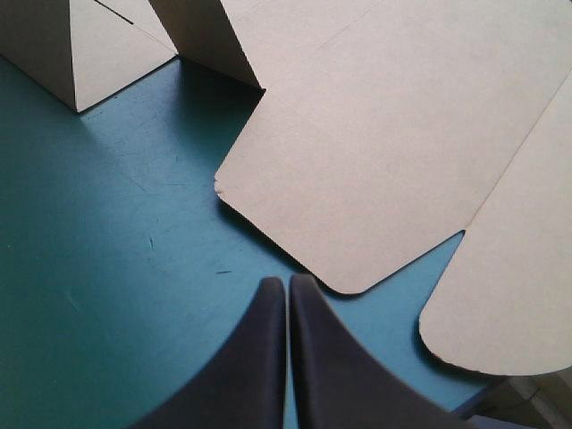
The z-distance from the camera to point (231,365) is 7.6cm.
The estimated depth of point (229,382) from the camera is 7.1cm.
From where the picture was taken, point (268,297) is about 10.2cm away.
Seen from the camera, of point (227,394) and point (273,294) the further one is point (273,294).
